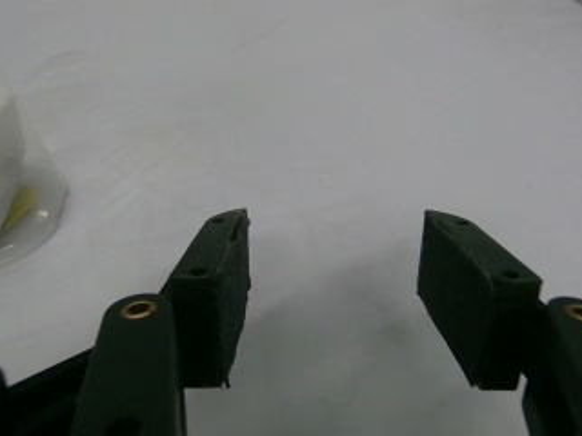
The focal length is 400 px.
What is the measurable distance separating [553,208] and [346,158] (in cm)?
8.2

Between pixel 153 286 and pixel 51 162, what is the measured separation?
8.0cm

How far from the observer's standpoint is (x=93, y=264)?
14.4cm

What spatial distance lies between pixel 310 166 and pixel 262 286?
56 mm

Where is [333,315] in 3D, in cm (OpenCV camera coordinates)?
(1.4, 3.2, 13.0)

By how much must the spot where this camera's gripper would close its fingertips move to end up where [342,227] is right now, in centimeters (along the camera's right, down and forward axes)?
(0.8, -0.4, 3.5)

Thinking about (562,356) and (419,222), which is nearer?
(562,356)

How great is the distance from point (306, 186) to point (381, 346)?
6.8 centimetres

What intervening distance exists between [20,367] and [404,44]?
21.8 cm

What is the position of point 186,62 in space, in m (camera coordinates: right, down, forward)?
(-0.055, -0.082, 0.207)

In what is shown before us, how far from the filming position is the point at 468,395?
0.115 metres

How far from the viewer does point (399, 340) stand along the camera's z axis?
0.124m

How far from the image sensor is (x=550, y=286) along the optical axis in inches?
5.19

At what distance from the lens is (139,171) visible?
16.8 centimetres

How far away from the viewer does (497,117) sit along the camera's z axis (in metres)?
0.175

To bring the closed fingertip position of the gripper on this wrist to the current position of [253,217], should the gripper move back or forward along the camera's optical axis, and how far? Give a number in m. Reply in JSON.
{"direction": "forward", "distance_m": 0.040}

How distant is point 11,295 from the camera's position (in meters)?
0.138

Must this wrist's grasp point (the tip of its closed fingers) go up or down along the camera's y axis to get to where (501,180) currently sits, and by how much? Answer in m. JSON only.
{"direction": "up", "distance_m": 0.023}

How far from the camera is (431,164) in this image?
0.163 meters

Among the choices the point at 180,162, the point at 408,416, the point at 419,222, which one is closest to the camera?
the point at 408,416

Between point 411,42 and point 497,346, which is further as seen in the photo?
point 411,42

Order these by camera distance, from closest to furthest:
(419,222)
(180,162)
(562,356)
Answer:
(562,356)
(419,222)
(180,162)

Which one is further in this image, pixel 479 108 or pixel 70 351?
pixel 479 108

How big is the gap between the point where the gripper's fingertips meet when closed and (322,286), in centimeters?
2.8

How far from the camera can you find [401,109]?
0.180 meters

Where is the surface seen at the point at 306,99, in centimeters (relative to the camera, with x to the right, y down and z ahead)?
(0.7, -5.7, 18.8)

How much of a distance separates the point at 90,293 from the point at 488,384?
0.409ft
